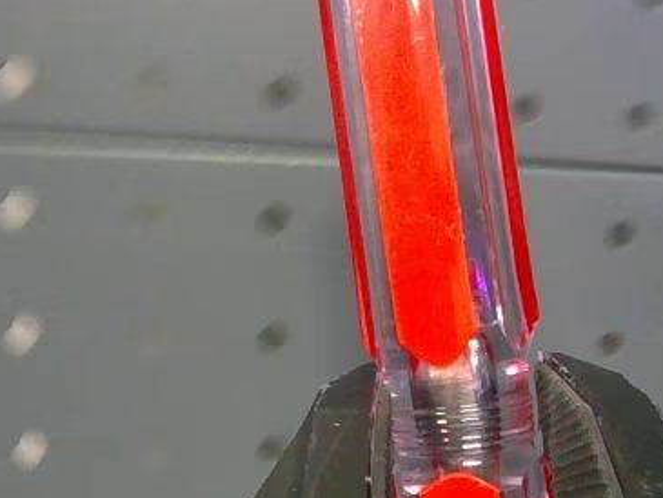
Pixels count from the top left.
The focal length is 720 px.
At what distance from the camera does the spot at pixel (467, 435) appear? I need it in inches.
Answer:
3.6in
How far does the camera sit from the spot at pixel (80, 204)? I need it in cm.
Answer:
13.6cm
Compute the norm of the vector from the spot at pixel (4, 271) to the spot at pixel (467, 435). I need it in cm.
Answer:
9.2cm
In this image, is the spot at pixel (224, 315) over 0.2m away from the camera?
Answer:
nope
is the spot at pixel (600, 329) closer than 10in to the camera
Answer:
yep
